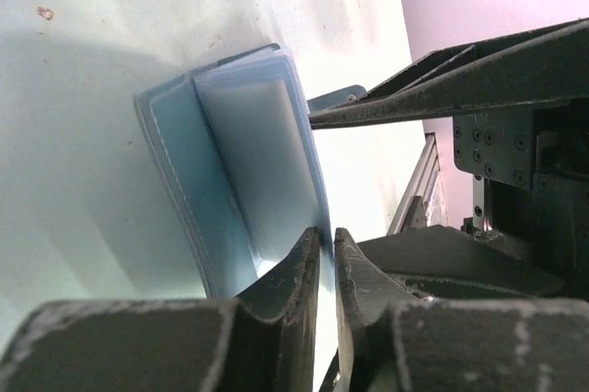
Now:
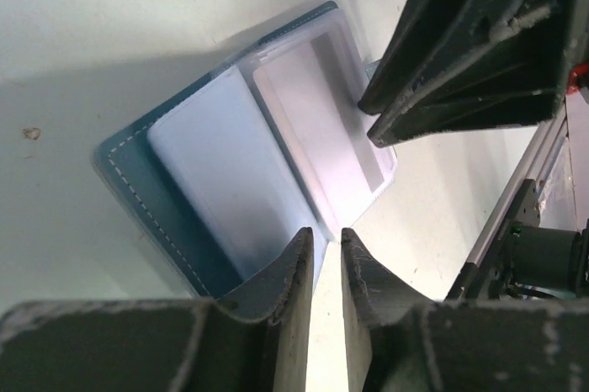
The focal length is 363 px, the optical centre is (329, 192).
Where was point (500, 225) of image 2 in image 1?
[400, 228]
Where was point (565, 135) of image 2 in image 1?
[438, 170]
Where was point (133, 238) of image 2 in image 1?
[123, 143]
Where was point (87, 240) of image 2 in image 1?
[84, 130]
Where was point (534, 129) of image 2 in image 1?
[417, 158]
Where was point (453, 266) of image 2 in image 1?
hidden
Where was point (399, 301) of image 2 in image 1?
on the gripper
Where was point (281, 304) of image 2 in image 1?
on the gripper
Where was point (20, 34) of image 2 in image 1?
out of view
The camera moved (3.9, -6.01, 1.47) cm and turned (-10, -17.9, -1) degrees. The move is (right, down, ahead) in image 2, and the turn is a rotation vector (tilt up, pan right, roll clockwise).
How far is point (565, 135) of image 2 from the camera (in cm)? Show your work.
Same point in image 1: (438, 170)
Lens distortion: small
Without the rotation = (438, 170) rotated by (10, 17.9, 1) degrees = (587, 99)
Disparity in y = 99 - 135 = -36 px
Pixels from centre = 99 - 192 = -93 px
Depth = (focal length × move down - pixels from centre × move ahead) / disparity = (363 × (-6.01) - (-93) × 1.47) / (-36) = (-2181.63 - (-136.71)) / (-36) = -2044.92 / (-36) = 56.8 cm
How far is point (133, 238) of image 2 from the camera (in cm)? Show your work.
Same point in image 1: (123, 143)
Lens distortion: small
Without the rotation = (123, 143) rotated by (10, 17.9, 1) degrees = (251, 83)
Disparity in y = 83 - 238 = -155 px
Pixels from centre = 83 - 192 = -109 px
Depth = (focal length × move down - pixels from centre × move ahead) / disparity = (363 × (-6.01) - (-109) × 1.47) / (-155) = (-2181.63 - (-160.23)) / (-155) = -2021.4 / (-155) = 13.0 cm
